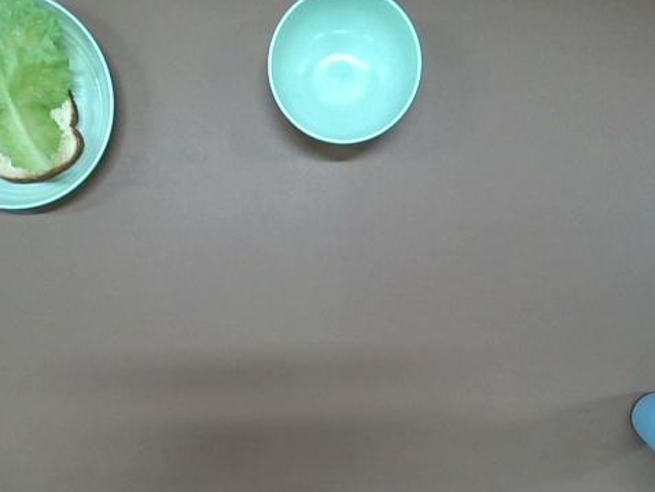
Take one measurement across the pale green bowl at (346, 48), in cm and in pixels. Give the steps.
Physical size ≈ 13.6 cm
Edge pixels: (268, 63), (420, 63)
Size in pixels = 420 - 268 = 152 px
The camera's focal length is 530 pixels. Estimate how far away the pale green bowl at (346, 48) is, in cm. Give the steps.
Distance from the camera = focal length * physical size / size in pixels = 530 * 13.6 / 152 = 47.4 cm
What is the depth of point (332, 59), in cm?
50.7
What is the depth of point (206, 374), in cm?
55.5
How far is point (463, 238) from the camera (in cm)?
54.0
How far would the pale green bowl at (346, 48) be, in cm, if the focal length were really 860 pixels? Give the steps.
Distance from the camera = focal length * physical size / size in pixels = 860 * 13.6 / 152 = 76.9 cm
